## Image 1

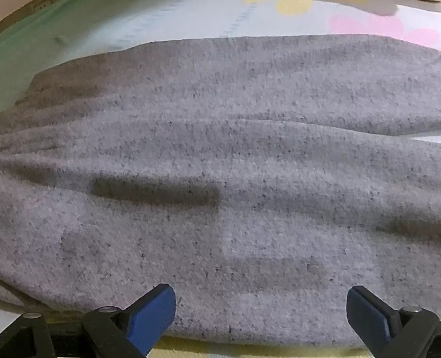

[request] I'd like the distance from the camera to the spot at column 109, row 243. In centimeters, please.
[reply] About 23.0 cm.
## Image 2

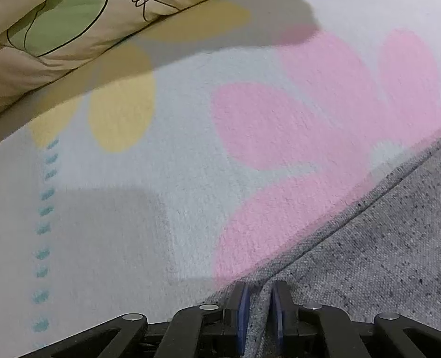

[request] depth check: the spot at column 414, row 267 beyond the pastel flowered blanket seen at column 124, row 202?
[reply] No.
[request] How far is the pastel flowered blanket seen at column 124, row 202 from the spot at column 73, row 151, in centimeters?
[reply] About 7.6 cm.
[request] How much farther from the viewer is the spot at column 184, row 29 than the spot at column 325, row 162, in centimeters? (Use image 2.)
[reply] About 12.2 cm.
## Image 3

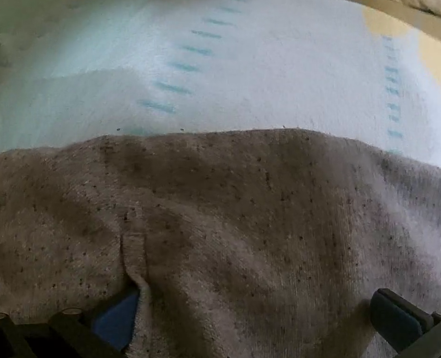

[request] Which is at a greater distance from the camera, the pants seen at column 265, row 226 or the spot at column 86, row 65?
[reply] The spot at column 86, row 65.
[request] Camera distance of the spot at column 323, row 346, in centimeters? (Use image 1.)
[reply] About 17.7 cm.
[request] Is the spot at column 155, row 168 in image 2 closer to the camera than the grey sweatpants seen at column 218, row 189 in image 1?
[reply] Yes.
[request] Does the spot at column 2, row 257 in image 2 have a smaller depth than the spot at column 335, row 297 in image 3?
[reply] No.
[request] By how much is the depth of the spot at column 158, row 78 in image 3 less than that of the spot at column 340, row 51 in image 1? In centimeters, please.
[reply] 15.2 cm.
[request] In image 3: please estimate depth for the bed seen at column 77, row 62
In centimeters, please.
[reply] About 22.9 cm.
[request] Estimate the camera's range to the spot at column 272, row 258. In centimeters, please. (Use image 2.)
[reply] About 14.6 cm.
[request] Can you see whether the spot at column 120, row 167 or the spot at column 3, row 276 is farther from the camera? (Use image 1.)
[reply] The spot at column 120, row 167.
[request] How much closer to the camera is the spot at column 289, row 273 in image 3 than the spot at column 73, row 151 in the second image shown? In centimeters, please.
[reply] 10.1 cm.
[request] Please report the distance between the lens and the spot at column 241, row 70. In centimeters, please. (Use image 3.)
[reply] About 23.4 cm.
